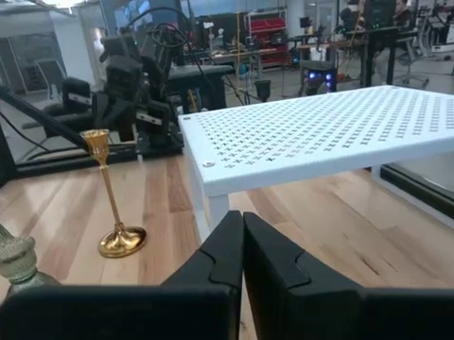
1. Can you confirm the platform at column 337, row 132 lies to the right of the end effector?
Yep.
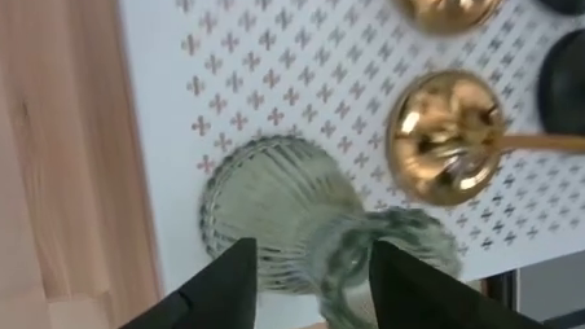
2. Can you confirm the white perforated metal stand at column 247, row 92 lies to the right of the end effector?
Nope.
